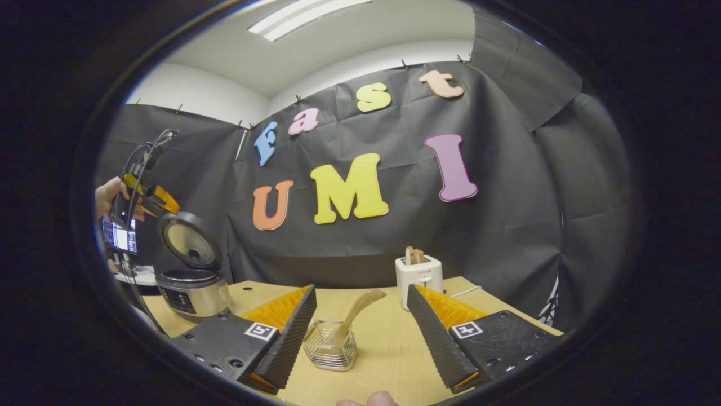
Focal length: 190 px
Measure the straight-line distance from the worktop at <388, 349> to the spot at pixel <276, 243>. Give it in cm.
It's about 81.5 cm.
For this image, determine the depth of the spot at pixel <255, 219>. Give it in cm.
Estimated at 101.8 cm.
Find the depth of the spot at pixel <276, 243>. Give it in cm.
Somewhere near 91.5 cm.
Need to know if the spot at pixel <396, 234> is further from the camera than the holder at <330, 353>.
yep
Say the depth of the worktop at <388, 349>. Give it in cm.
Close to 29.4 cm.
